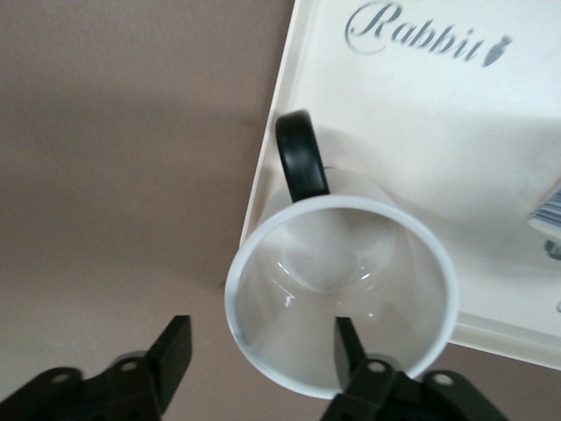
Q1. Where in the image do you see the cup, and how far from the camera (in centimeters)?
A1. 341,293, 22.5 cm

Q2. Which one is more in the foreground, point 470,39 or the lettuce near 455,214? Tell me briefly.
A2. I can't see the lettuce here.

